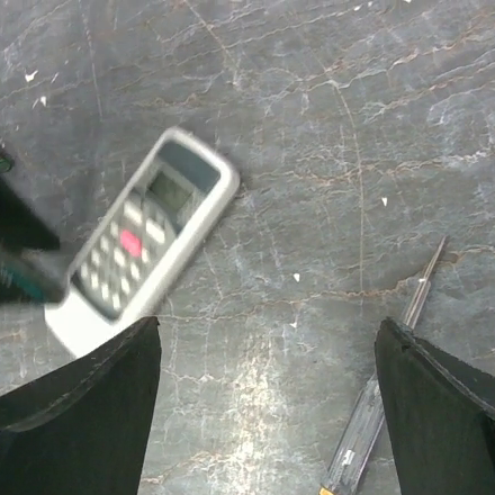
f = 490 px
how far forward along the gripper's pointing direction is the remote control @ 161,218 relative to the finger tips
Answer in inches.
4.5 in
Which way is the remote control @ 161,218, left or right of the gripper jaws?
left
